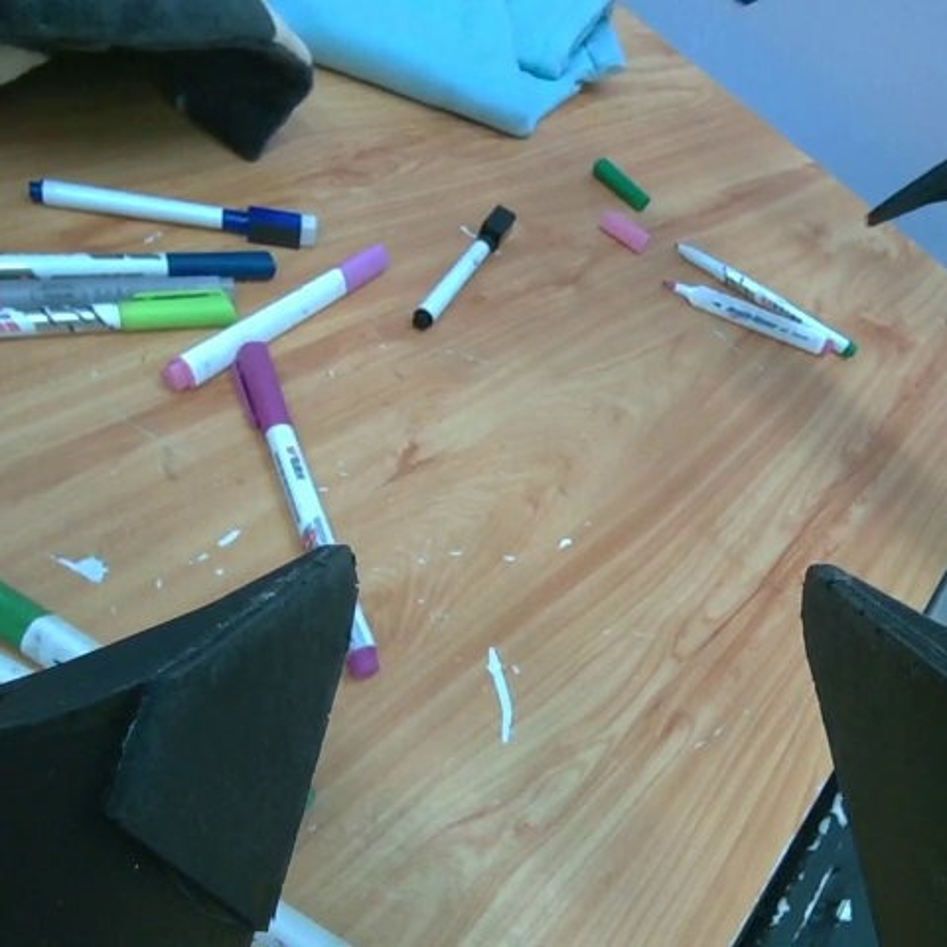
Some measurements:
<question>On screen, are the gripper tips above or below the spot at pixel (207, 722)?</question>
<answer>Above</answer>
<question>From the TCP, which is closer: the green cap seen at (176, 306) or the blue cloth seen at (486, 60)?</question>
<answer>The green cap</answer>
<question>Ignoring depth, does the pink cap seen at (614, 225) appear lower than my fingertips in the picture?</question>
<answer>No</answer>
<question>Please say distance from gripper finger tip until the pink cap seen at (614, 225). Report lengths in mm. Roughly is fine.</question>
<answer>354 millimetres</answer>
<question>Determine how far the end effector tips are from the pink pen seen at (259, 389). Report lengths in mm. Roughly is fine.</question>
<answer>193 millimetres</answer>
